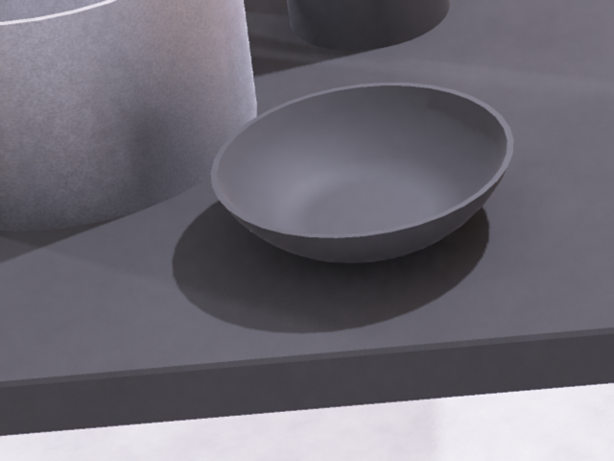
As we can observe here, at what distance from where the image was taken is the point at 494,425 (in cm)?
231.7

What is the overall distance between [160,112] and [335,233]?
0.353 feet

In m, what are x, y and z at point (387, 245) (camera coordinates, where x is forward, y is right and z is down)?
(1.261, 0.036, 0.007)

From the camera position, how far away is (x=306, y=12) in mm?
1488

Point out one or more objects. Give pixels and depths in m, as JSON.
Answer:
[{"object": "bowl", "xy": [364, 170], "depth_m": 1.364}]

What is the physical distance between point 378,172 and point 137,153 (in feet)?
0.39

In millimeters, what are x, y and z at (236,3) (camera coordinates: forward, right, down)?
(1389, -35, -113)

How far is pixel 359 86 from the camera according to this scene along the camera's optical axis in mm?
1372

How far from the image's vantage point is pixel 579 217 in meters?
1.31

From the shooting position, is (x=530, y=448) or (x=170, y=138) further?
(x=530, y=448)

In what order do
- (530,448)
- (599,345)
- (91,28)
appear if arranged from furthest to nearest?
(530,448) > (91,28) > (599,345)

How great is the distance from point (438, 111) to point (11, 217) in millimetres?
216

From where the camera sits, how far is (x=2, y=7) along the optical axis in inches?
59.34

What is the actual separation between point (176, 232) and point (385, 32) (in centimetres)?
19.9

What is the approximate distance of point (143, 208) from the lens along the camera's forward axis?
4.497 feet

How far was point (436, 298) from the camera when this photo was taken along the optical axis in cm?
126.8

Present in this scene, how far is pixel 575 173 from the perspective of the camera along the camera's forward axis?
1.35 metres

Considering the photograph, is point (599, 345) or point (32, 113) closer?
point (599, 345)
